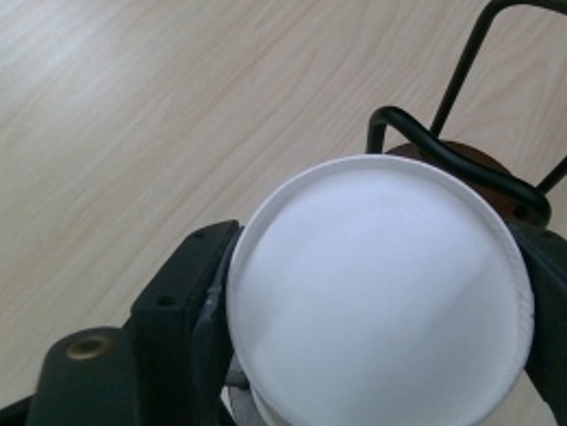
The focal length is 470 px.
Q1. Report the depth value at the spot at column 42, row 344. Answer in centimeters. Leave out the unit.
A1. 25.9

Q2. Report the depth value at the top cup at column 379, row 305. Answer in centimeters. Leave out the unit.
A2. 7.2

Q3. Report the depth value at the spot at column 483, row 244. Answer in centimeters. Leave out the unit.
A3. 7.4

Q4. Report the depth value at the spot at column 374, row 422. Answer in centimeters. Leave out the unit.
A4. 6.8

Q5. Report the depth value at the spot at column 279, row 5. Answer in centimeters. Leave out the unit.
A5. 35.1

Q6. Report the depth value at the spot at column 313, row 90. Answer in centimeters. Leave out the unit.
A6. 31.8

